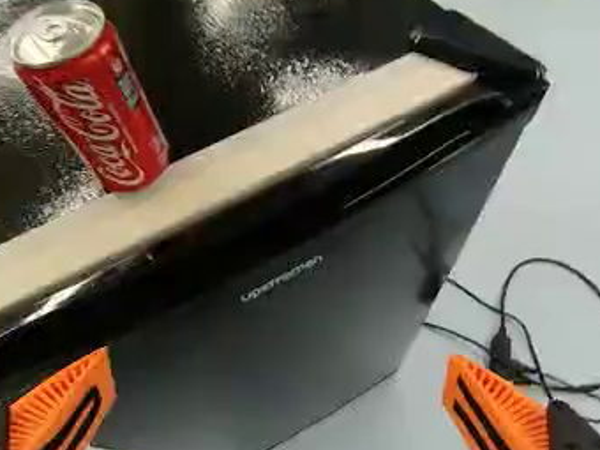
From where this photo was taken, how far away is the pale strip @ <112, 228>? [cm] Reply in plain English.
The depth of the pale strip @ <112, 228> is 28.6cm.
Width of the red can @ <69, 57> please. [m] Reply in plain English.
From the image, the width of the red can @ <69, 57> is estimated at 0.053m.
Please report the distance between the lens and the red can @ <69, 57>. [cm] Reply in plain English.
The distance from the camera to the red can @ <69, 57> is 21.5cm.
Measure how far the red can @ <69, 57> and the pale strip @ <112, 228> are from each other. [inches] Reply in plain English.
In the real scene, the red can @ <69, 57> and the pale strip @ <112, 228> are separated by 4.2in, point to point.
